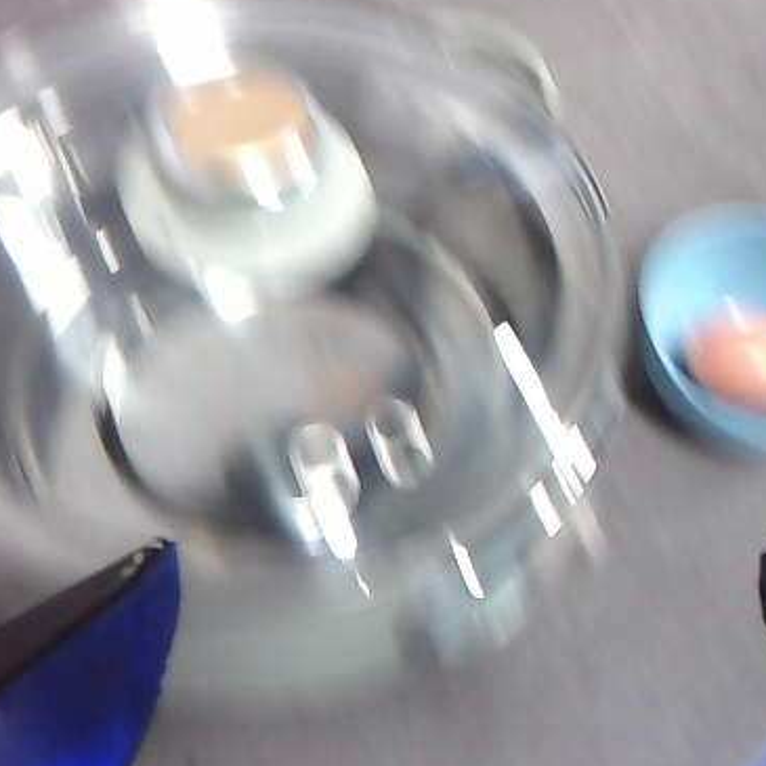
To be in line with the lid near (22, 395), the fingertips should slide 16 centimeters to the left.
The TCP must translate sideways to align with the knob near (240, 162), by 6 centimeters to the left.
Pointing the fingers straight at the steamer near (240, 603) calls for a shift of 6 centimeters to the left and 8 centimeters down.
To line up on the knob near (240, 162), the camera view shows the gripper should go up.
In the gripper's forward direction, the gap from the tips to the steamer near (240, 603) measures 11 centimeters.
